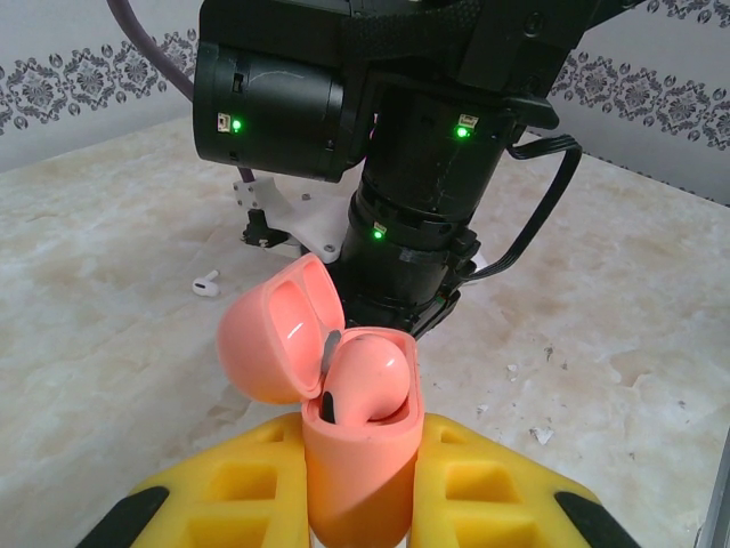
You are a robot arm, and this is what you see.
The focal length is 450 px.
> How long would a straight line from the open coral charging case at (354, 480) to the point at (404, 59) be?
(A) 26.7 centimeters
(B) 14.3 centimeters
(B) 14.3 centimeters
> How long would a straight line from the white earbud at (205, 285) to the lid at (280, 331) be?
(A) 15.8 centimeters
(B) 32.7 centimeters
(B) 32.7 centimeters
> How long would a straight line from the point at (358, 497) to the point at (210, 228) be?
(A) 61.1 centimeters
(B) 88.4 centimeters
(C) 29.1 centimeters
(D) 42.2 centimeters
(D) 42.2 centimeters
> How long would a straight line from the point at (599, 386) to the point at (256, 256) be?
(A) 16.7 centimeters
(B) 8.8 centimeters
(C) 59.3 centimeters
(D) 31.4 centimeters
(D) 31.4 centimeters
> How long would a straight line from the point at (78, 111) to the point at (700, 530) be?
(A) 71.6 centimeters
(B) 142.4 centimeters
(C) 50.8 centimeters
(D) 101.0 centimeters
(A) 71.6 centimeters
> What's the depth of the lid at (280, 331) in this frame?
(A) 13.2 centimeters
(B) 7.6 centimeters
(B) 7.6 centimeters
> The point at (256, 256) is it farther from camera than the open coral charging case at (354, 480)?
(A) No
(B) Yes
(B) Yes
